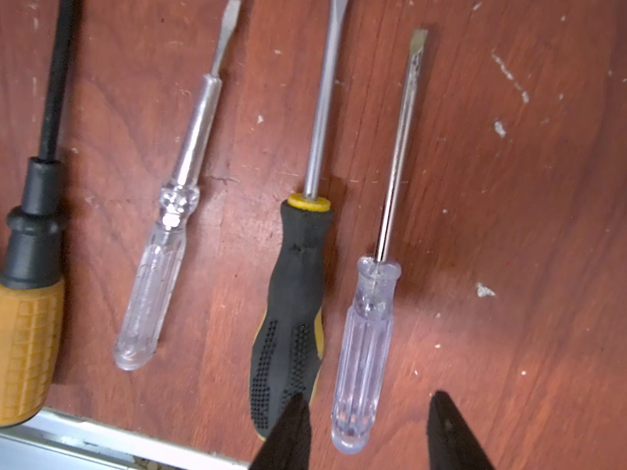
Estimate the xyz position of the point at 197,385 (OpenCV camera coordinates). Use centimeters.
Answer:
(-4.6, 5.8, 16.5)

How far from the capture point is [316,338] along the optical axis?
12.9 cm

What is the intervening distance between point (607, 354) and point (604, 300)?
2.2cm

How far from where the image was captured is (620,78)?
0.316 ft

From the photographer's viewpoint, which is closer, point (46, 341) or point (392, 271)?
point (392, 271)

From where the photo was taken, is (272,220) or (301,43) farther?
(272,220)

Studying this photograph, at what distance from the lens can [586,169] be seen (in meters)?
0.11

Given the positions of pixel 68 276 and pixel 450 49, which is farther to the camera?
pixel 68 276

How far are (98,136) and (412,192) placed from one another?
112 millimetres

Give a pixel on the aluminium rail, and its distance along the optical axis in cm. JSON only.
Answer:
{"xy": [44, 444], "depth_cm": 19.3}

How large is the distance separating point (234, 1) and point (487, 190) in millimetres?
100

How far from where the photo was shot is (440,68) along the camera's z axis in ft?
0.35

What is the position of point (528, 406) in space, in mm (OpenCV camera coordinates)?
(89, 66, 137)

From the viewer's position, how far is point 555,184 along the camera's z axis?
110 millimetres

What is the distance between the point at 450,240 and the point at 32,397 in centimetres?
16.7

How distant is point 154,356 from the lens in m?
0.16

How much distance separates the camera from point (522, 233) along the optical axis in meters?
0.12

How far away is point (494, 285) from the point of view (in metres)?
0.12

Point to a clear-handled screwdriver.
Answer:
[366, 356]
